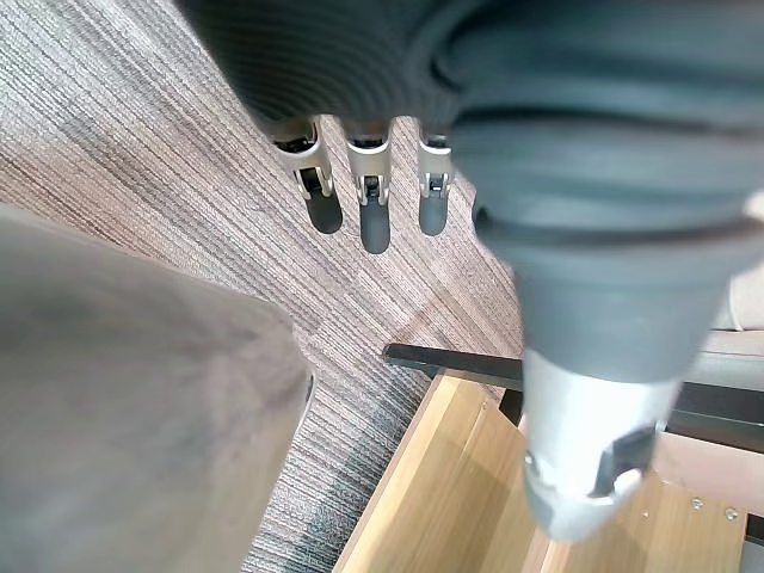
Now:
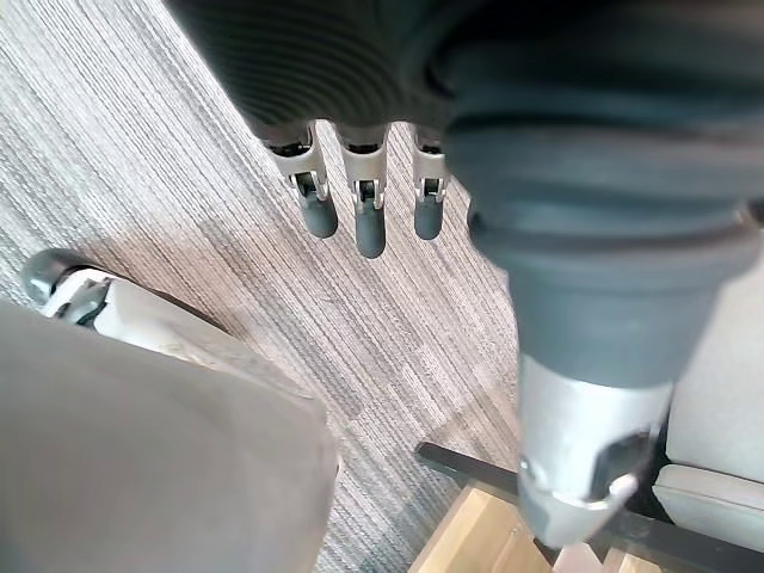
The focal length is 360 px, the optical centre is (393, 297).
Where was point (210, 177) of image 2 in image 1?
[58, 58]
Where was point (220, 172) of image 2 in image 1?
[70, 50]
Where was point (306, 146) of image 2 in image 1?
on the gripper
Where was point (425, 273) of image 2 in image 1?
hidden
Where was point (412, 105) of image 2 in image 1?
on the gripper
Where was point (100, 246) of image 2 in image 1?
out of view
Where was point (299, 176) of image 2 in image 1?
on the gripper
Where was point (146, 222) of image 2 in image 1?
out of view
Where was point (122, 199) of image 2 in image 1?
out of view
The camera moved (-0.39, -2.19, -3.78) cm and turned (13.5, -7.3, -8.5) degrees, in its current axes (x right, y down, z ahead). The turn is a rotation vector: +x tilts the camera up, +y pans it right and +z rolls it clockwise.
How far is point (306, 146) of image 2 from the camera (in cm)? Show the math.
In image 1: it moves with the camera, so can't triangulate
Estimated depth ≈ 12.4 cm
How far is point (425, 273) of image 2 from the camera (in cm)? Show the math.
In image 1: hidden, so can't triangulate
Estimated depth ≈ 54.1 cm
